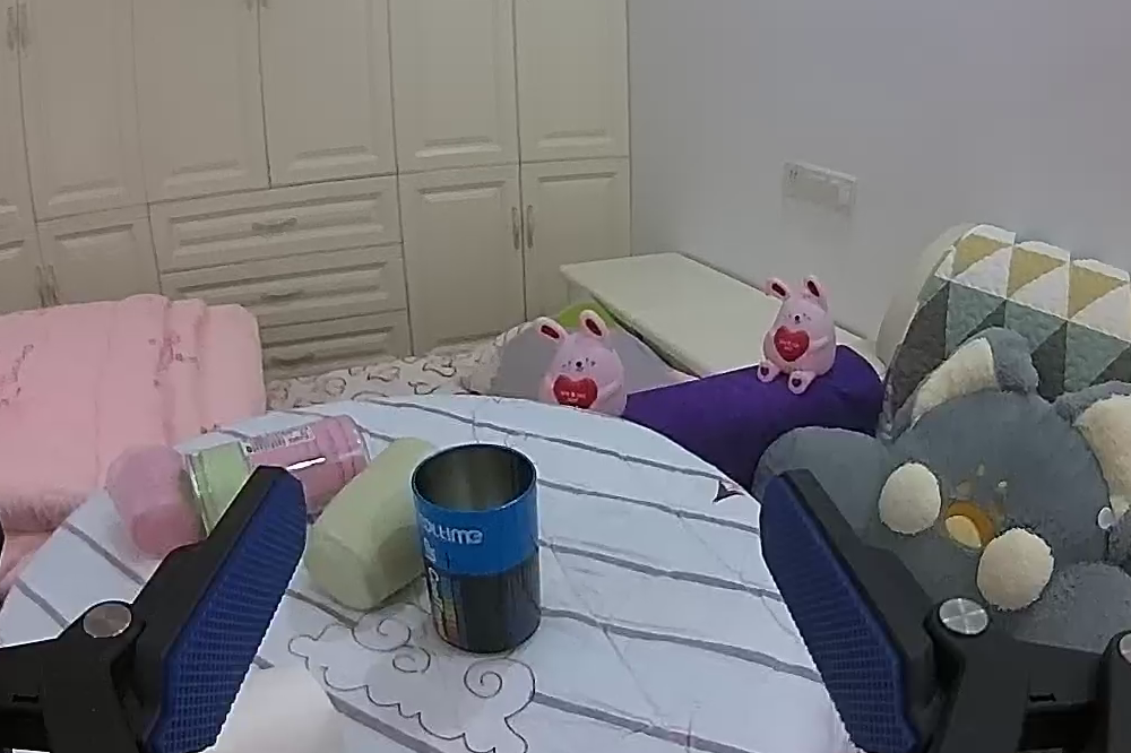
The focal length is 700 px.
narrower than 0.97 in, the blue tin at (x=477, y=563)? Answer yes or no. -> no
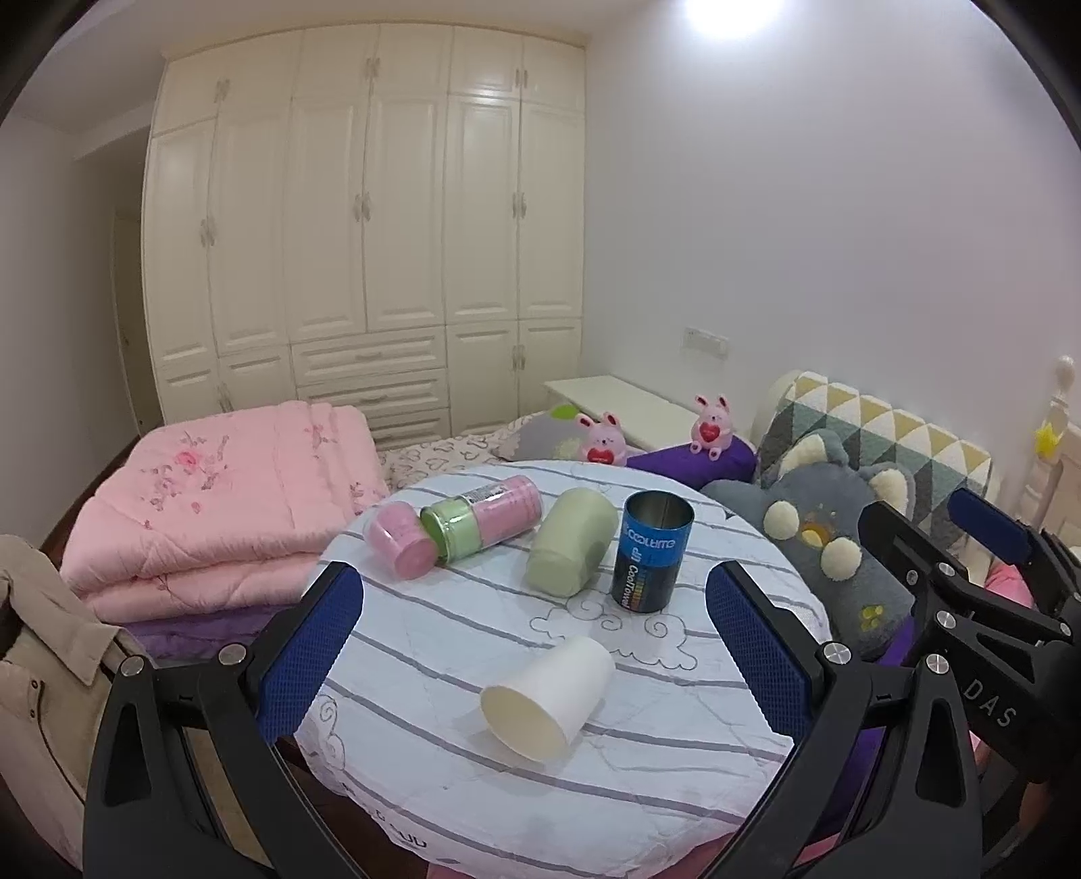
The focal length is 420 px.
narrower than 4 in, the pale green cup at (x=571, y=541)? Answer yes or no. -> yes
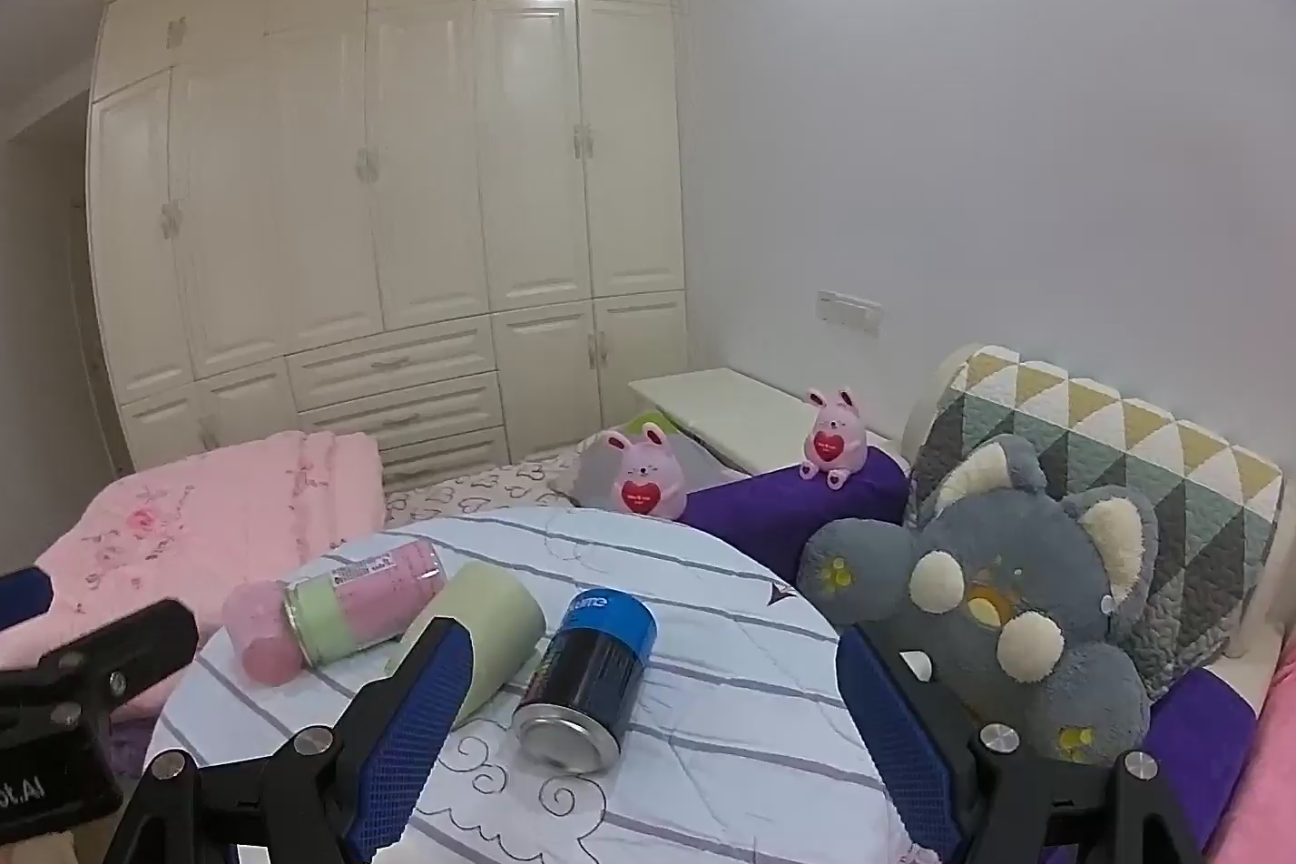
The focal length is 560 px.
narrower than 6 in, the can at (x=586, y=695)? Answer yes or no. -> yes
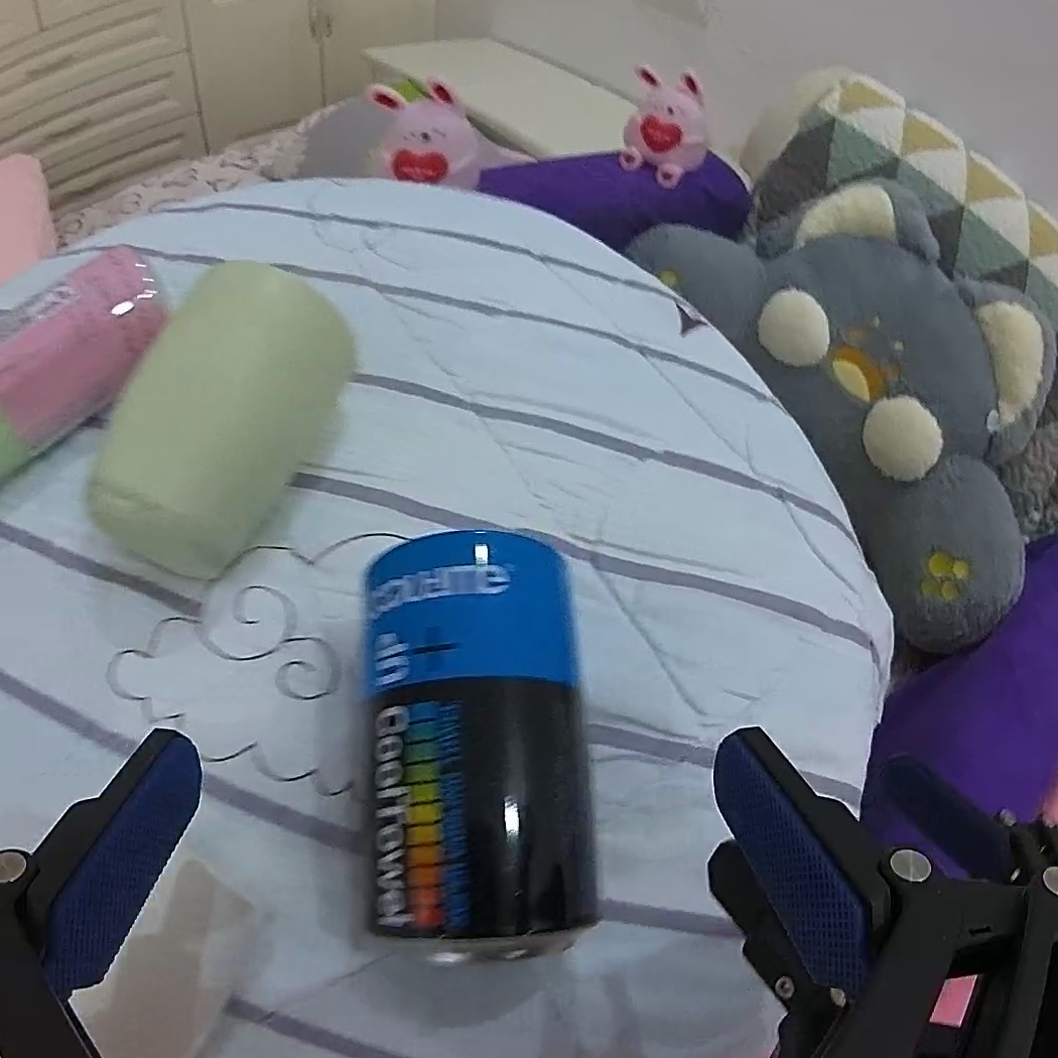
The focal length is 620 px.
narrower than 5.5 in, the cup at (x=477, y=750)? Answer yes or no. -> yes
